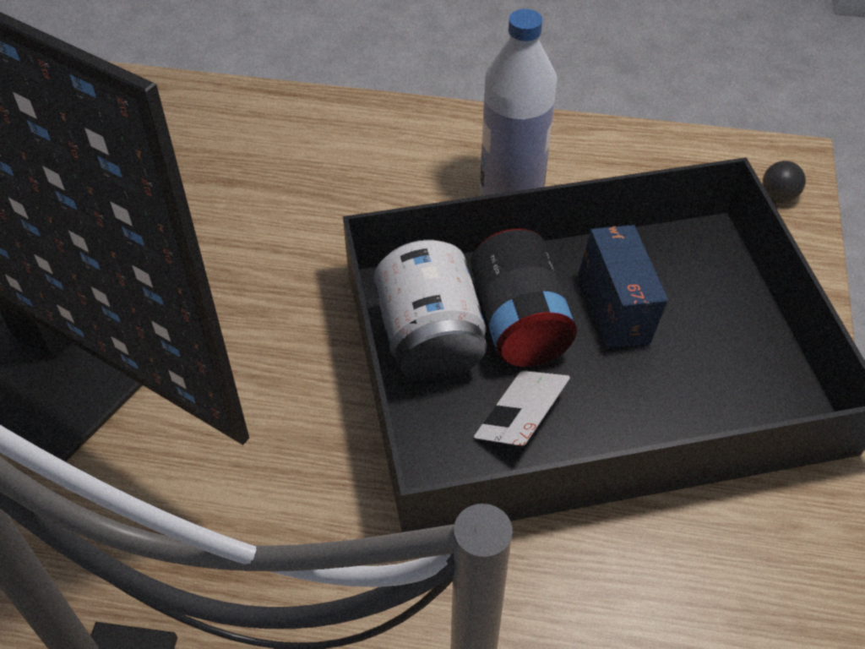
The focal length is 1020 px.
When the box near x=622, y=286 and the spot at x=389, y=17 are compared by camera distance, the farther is the spot at x=389, y=17.
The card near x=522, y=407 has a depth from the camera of 88.8 centimeters.
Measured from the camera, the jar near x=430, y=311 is 86.5 centimeters away.
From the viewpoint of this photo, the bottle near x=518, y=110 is 95.2 centimeters away.
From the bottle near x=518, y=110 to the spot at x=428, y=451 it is 32.7 centimeters.
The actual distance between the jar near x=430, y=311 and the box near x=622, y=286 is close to 17.7 centimeters.
